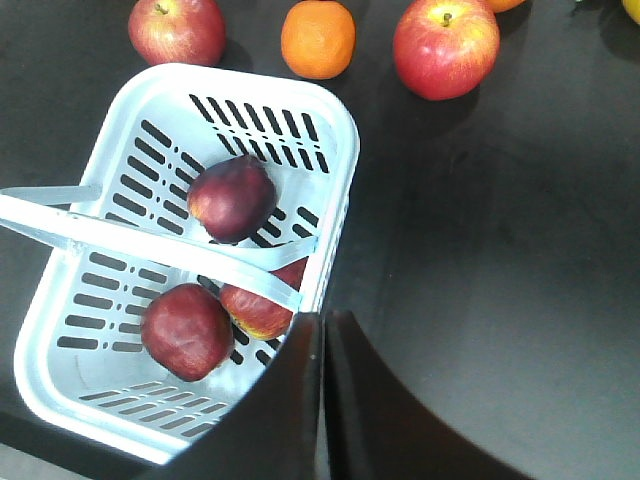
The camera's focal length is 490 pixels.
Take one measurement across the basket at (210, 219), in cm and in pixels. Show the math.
Physical size: about 30.1 cm
Endpoints: (18, 384), (342, 106)
Size in pixels = sqrt((342 - 18)^2 + (384 - 106)^2) = 427 px
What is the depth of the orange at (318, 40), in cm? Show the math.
Physical size: about 7.5 cm
Endpoints: (281, 40), (355, 40)
Size in pixels = 355 - 281 = 74 px
Depth = focal length * physical size / size in pixels = 490 * 7.5 / 74 = 49.7 cm
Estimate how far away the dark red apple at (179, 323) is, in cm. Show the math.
Physical size: about 8.0 cm
Endpoints: (158, 296), (215, 367)
Size in pixels = sqrt((215 - 158)^2 + (367 - 296)^2) = 91 px
Depth = focal length * physical size / size in pixels = 490 * 8.0 / 91 = 43.1 cm
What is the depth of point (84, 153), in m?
0.569
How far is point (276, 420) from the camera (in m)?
0.072
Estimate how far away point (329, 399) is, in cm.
10.3
